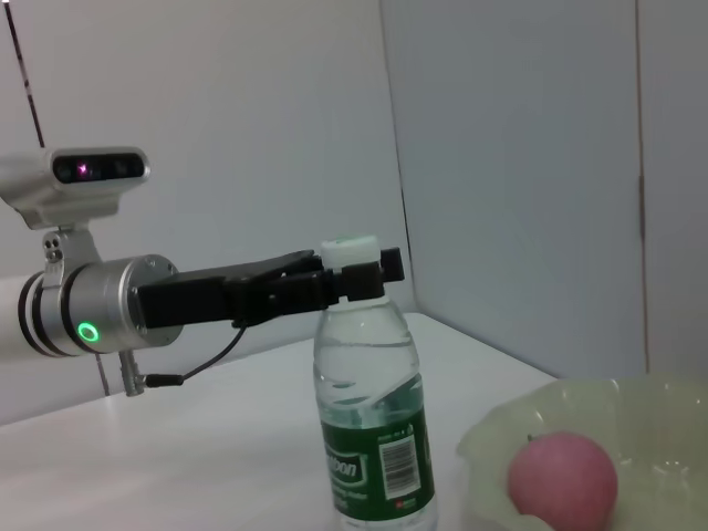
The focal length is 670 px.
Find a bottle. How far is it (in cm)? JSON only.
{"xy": [367, 378], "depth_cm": 37.5}
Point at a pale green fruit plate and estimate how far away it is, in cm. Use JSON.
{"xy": [649, 420], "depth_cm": 48.8}
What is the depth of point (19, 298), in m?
0.415
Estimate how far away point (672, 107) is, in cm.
46.3
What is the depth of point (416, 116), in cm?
78.9
